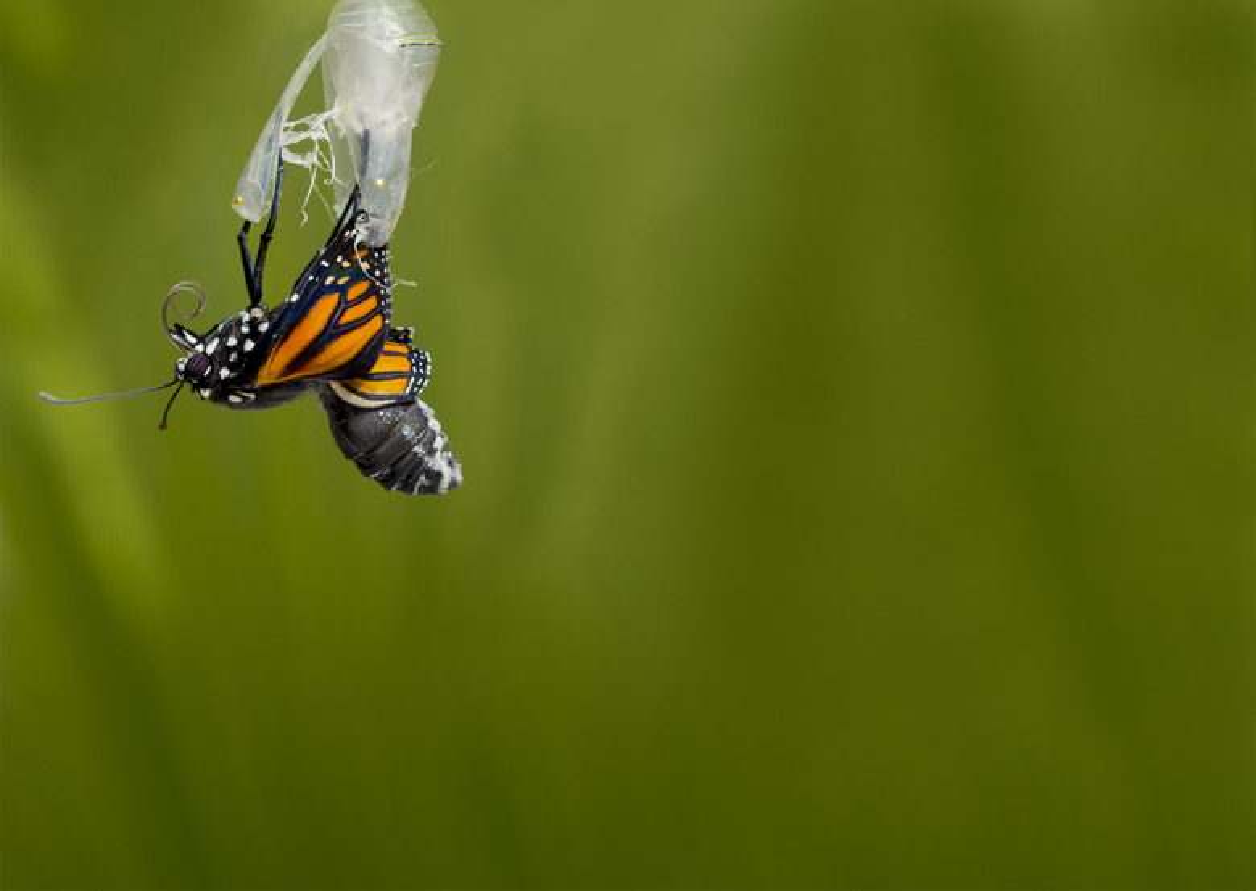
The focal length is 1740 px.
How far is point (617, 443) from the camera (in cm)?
23.2
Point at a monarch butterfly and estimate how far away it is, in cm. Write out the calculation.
Pixel: (324, 355)
Edge pixels: (179, 284), (459, 464)
Size in the image = sqrt((459 - 179)^2 + (464 - 284)^2) = 333 px
True size ≈ 3.4 cm
Depth = focal length * true size / size in the image = 1740 * 3.4 / 333 = 17.8 cm
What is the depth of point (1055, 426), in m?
0.215
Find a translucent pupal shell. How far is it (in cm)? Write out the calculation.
Pixel: (271, 145)
Edge pixels: (243, 216), (324, 34)
Size in the image = sqrt((324 - 243)^2 + (216 - 34)^2) = 199 px
True size ≈ 2.0 cm
Depth = focal length * true size / size in the image = 1740 * 2.0 / 199 = 17.5 cm
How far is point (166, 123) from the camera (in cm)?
23.4
